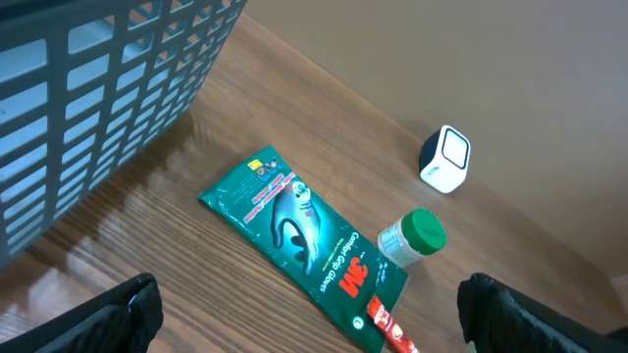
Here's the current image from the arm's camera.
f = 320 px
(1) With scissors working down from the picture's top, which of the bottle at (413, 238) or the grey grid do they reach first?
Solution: the grey grid
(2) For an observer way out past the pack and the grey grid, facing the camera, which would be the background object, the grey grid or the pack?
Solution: the grey grid
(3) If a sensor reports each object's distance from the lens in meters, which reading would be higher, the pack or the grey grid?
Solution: the pack
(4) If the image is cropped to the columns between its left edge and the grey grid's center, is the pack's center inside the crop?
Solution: no
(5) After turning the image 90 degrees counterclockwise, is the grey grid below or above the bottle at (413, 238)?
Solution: below
